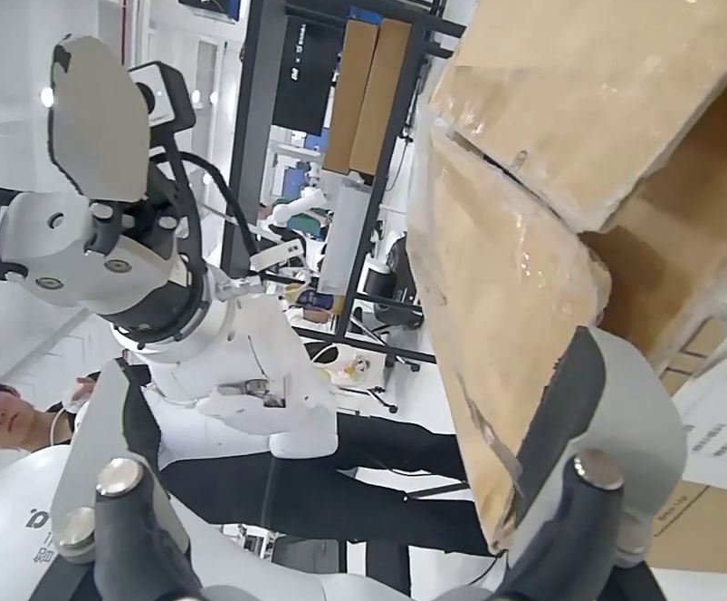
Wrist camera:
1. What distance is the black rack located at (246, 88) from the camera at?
Approximately 90.1 centimetres.
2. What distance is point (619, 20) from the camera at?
Approximately 12.9 centimetres.
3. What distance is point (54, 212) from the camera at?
Approximately 19.6 centimetres.
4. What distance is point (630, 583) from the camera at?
Approximately 7.5 centimetres.
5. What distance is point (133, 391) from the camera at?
Approximately 10.3 centimetres.
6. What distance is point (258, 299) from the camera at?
Approximately 31.9 centimetres.
